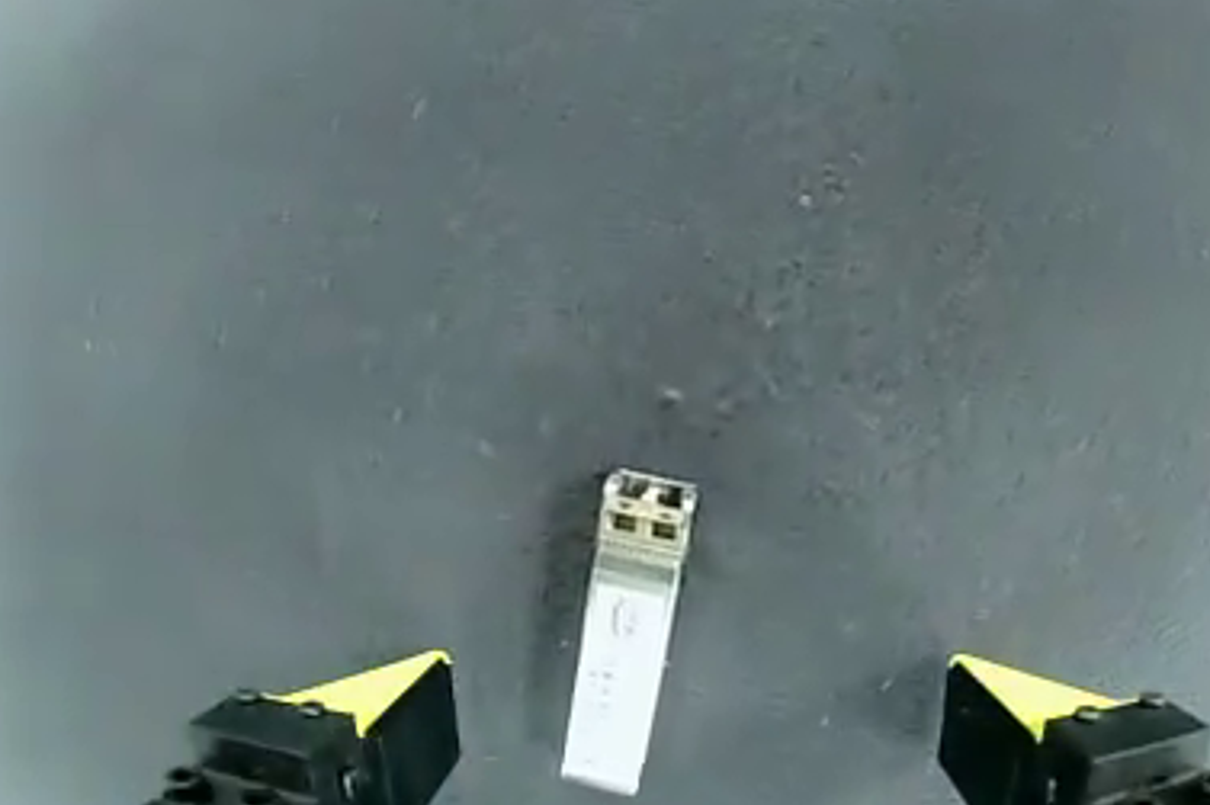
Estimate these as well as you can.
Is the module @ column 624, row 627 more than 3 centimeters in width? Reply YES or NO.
NO
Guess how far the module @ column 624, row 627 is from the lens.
~100 millimeters
